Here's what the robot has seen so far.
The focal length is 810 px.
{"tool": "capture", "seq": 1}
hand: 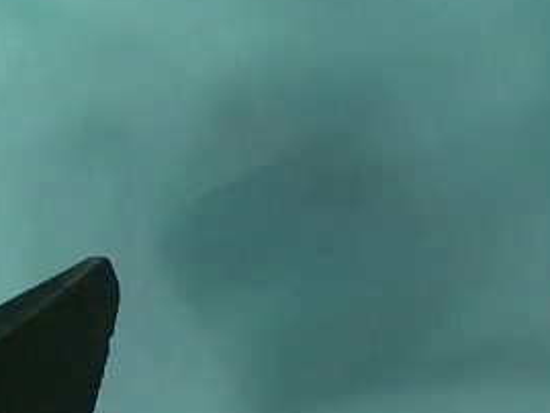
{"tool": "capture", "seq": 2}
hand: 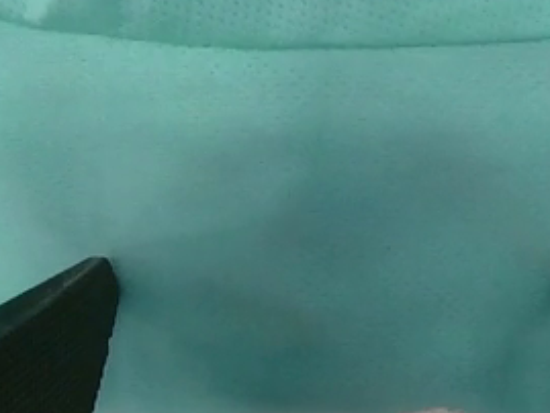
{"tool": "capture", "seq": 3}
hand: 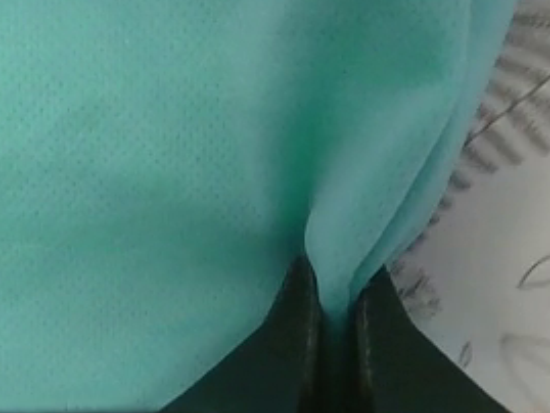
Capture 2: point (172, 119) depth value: 14.1 cm
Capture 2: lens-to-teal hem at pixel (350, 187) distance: 14.4 cm
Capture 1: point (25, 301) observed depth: 12.5 cm
